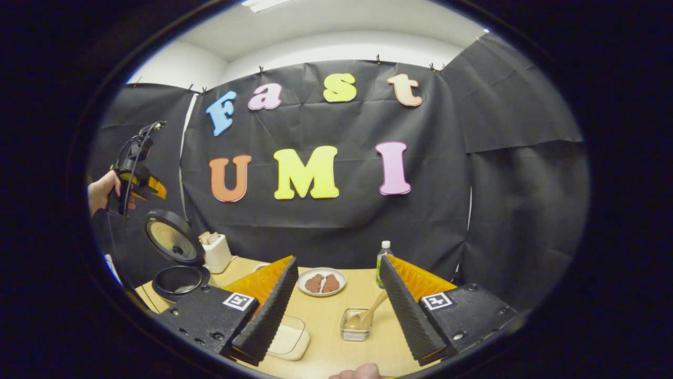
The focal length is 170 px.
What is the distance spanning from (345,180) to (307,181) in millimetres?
200

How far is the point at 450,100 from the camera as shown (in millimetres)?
773

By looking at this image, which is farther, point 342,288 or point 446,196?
point 446,196

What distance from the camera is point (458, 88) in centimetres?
67.8

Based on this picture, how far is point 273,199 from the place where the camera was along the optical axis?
86.8cm

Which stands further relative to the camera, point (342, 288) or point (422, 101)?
point (422, 101)

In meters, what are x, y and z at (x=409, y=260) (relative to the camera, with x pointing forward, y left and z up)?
(0.818, -0.402, -0.429)

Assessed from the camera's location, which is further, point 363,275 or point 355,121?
point 355,121

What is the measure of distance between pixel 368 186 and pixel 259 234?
678mm

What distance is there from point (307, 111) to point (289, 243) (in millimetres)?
849

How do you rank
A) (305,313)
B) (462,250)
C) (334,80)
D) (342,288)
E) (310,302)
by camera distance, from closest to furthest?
1. (305,313)
2. (310,302)
3. (342,288)
4. (462,250)
5. (334,80)

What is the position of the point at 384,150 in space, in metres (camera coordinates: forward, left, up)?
(0.840, -0.245, 0.255)

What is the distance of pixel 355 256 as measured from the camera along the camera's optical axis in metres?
0.854

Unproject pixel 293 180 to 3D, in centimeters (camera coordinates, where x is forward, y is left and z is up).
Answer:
(87.2, 23.4, 7.3)

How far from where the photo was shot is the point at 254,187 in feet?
2.834

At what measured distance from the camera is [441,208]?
793 millimetres

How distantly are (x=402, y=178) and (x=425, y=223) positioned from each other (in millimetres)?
309

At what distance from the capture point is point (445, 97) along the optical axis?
779mm

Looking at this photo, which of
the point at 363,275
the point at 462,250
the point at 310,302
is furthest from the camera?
the point at 462,250

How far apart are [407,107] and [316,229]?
3.145 ft

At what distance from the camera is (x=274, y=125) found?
0.852 meters

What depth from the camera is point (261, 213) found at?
867mm

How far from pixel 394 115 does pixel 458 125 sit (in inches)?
17.23
